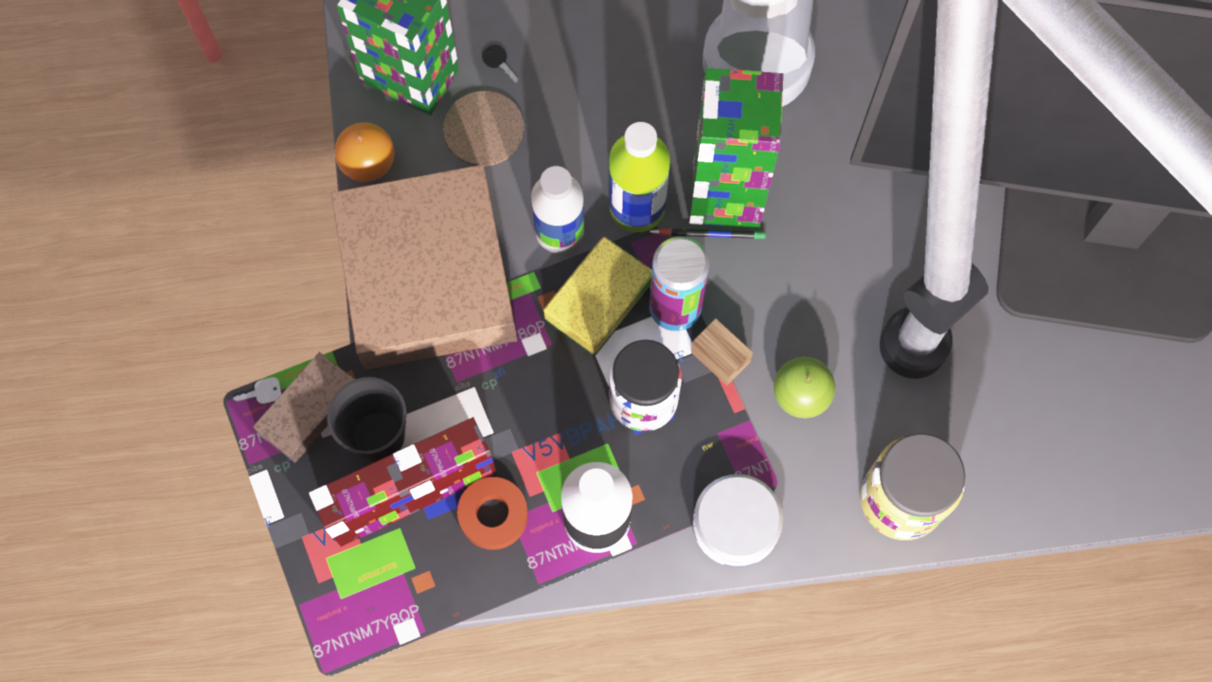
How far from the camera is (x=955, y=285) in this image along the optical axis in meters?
1.399

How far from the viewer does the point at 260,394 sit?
158.6 centimetres

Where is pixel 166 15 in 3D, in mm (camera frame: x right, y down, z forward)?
(-736, -544, 2657)

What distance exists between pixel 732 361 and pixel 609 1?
439mm

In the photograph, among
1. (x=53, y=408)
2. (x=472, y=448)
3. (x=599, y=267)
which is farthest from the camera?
(x=53, y=408)

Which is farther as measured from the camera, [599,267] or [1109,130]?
[599,267]

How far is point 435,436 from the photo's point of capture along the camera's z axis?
4.844 feet

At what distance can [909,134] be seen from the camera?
1.444 m

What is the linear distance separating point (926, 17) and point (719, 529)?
528 millimetres

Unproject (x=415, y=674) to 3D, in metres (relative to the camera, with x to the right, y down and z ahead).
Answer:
(-0.280, 0.489, 2.326)

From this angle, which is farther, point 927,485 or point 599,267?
point 599,267

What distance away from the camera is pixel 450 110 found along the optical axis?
1.683 meters

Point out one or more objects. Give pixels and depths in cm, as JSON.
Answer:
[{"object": "can", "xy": [678, 283], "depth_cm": 148.4}, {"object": "pen", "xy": [709, 233], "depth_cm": 163.6}]

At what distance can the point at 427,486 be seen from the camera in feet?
4.873

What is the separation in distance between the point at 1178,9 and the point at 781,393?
1.759 feet

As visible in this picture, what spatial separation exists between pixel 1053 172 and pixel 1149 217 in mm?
147

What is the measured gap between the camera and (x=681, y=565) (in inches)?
60.60

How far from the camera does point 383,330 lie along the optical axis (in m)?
1.551
